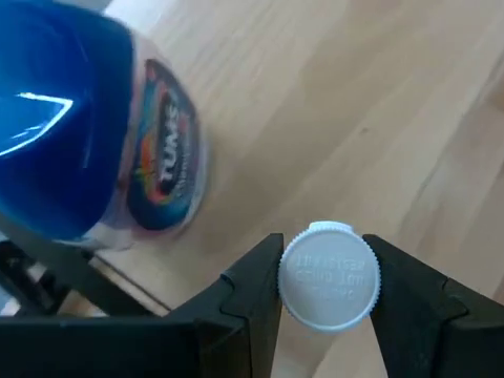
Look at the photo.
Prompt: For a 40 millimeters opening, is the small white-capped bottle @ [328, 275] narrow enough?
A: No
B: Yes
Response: B

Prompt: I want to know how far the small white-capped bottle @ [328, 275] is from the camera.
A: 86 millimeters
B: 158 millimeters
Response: A

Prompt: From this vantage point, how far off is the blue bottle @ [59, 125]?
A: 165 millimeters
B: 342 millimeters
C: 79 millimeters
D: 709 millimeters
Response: C

